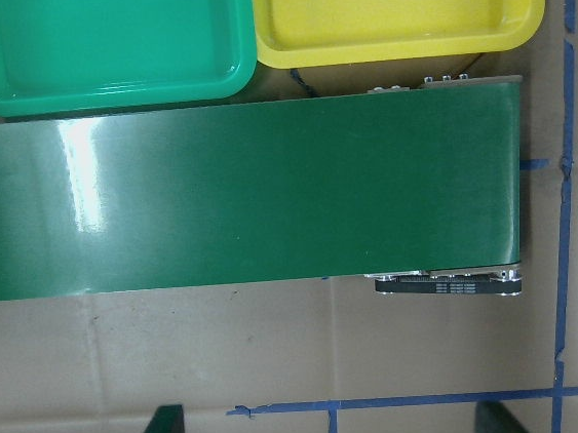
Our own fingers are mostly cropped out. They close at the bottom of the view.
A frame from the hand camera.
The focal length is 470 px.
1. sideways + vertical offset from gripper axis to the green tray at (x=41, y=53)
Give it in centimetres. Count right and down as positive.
-24.8, -20.7
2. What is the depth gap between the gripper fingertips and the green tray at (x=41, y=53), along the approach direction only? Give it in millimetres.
305
